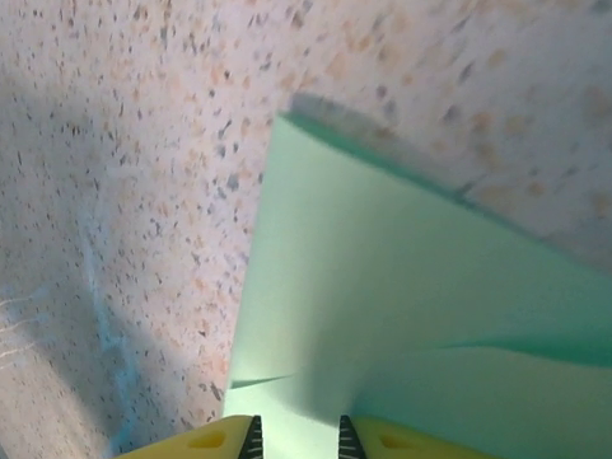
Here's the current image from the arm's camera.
sensor-to-spot at (190, 61) distance (millimetres): 103
Euclidean the spot at (158, 111)–the spot at (186, 15) (millimetres): 24
nearest to cam (the spot at (158, 111)|the spot at (38, 439)): spot at (158, 111)
closer to camera (the spot at (186, 15) vs the spot at (148, 232)): spot at (186, 15)
the spot at (473, 270) z-depth (millimetres): 68
estimated depth of the spot at (201, 36) (millimetres): 99
true distance the spot at (201, 36) to the spot at (190, 61) (millimetres): 6
